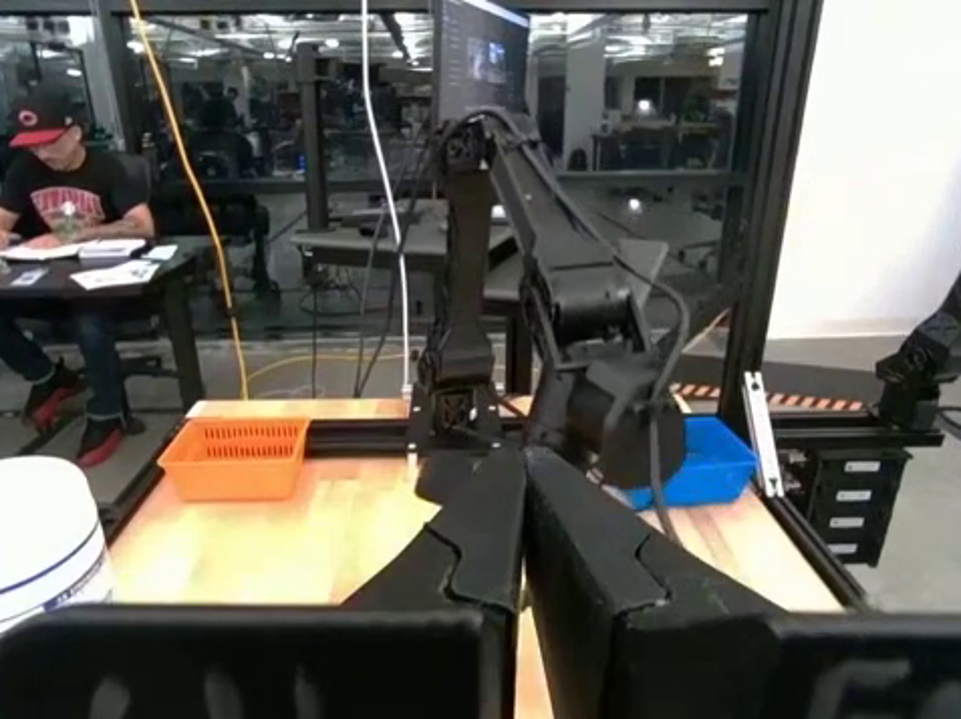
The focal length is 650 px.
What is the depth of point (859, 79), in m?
2.90
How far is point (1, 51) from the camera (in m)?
3.00
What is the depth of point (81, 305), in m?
2.10
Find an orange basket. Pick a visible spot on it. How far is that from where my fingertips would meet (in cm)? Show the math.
Where the fingertips would meet: at (523, 477), depth ≈ 11.0 cm
Orange basket: at (208, 470), depth ≈ 73.0 cm
Ahead = object depth − fingertip depth = 73.0 − 11.0 = 62.0 cm
Right of the fingertips ≈ -29.6 cm
Down from the fingertips ≈ 10.1 cm
Straight-line distance = √(ahead² + right² + down²) = √(62.0² + (-29.6)² + 10.1²) = 69.4 cm
